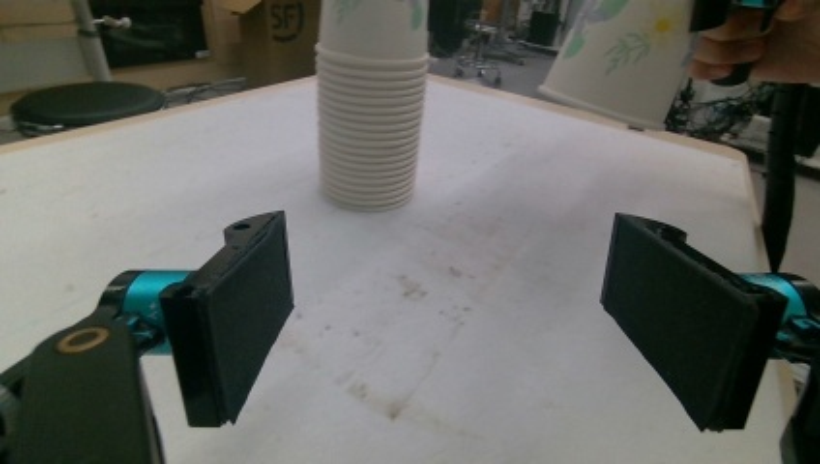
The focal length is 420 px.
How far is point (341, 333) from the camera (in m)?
0.20
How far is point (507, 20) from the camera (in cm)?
377.2
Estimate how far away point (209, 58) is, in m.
2.51
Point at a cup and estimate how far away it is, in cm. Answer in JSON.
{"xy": [615, 76], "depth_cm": 20.3}
